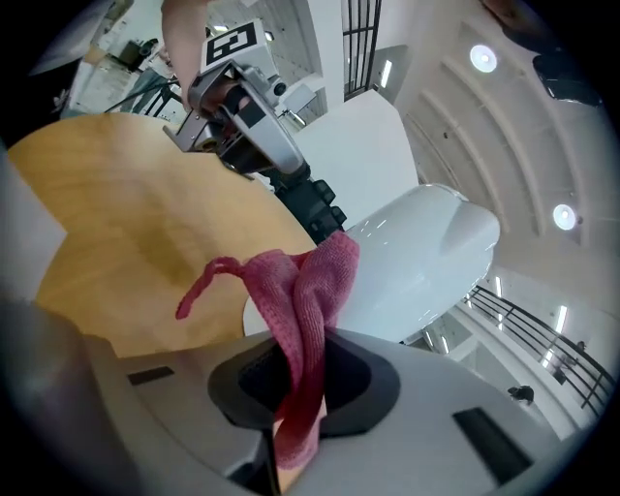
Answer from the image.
1. How far away from the viewer does pixel (220, 337) sit? Round it.
13 cm
2. Pixel (441, 298) — depth? Round it.
10 cm
3. is pixel (233, 282) behind pixel (179, 301) depth-wise
yes
4. I'm trying to tell which is farther from the camera, pixel (186, 280) or pixel (392, 289).
pixel (186, 280)
5. At what distance from the camera does pixel (182, 321) appear? Round it.
10 cm
